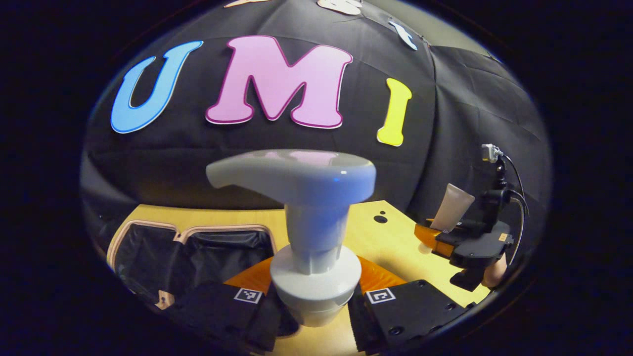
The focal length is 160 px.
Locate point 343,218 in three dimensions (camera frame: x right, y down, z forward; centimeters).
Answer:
(1.1, 1.8, 6.3)

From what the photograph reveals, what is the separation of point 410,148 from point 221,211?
0.822m

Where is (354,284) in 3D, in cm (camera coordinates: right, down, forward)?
(2.2, 6.7, 7.0)

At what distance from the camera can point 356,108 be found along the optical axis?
0.436 metres

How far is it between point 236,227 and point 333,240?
1.167ft

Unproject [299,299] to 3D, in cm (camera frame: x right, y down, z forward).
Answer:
(-0.9, 7.2, 6.1)

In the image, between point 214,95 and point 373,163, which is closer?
point 214,95

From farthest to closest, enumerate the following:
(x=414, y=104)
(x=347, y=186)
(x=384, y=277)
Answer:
1. (x=414, y=104)
2. (x=384, y=277)
3. (x=347, y=186)

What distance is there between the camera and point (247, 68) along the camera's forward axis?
269mm

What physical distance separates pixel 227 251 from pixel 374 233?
0.456 metres

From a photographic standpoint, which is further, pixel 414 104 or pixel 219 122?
pixel 414 104

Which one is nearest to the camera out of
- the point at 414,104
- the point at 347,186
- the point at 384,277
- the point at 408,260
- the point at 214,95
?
the point at 347,186

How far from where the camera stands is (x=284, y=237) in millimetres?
432

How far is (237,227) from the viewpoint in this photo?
0.339 metres

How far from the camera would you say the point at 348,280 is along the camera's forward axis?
0.234 ft

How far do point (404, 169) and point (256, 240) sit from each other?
0.666 m

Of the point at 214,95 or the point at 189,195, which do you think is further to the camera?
the point at 189,195

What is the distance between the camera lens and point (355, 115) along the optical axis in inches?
17.67

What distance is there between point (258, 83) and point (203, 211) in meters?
0.487

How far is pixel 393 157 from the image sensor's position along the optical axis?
591mm

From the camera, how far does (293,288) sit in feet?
0.217

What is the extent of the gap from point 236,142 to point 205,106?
0.468 feet

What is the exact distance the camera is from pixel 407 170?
25.93 inches
